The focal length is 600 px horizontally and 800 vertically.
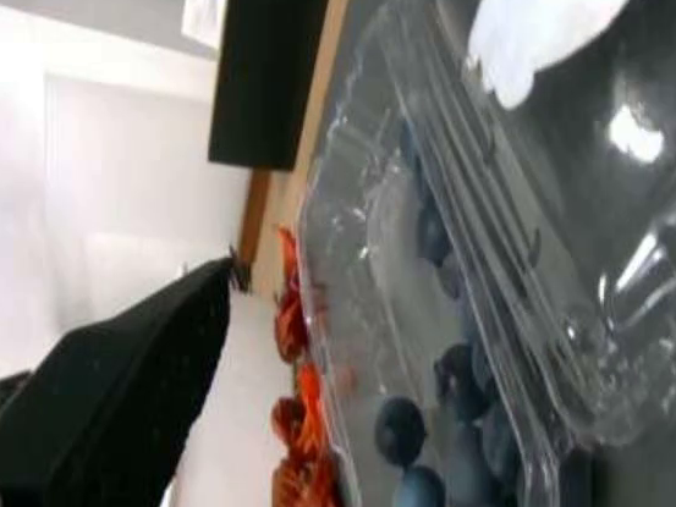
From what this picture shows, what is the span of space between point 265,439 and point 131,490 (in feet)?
1.217

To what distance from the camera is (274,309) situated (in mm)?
526

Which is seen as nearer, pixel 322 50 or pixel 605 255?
pixel 605 255

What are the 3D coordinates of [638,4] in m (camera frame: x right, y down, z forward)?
(0.078, -0.049, 0.145)

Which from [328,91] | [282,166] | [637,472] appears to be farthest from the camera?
[282,166]

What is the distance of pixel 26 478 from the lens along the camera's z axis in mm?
75

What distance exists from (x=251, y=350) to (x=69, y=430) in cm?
39.9

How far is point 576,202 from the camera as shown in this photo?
0.529 ft

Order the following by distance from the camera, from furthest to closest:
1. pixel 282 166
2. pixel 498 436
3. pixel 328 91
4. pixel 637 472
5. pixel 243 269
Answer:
pixel 243 269
pixel 282 166
pixel 328 91
pixel 498 436
pixel 637 472

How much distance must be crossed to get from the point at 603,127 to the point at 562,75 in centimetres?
2.4

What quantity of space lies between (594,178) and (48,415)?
0.133m

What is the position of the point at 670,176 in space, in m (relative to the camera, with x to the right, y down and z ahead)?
(0.078, -0.014, 0.130)

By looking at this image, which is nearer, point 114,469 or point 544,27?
point 114,469

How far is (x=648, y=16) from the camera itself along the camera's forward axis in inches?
5.54

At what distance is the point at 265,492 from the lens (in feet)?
1.470

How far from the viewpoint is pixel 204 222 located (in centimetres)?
76.6

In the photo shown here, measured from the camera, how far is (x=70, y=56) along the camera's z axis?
0.655 meters

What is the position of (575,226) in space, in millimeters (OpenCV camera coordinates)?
(67, -6, 160)

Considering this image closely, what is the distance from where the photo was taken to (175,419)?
10.2 cm

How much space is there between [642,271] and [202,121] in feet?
1.984

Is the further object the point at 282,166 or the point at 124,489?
the point at 282,166

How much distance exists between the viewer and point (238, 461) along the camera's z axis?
0.440 metres

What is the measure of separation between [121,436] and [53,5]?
2.150ft
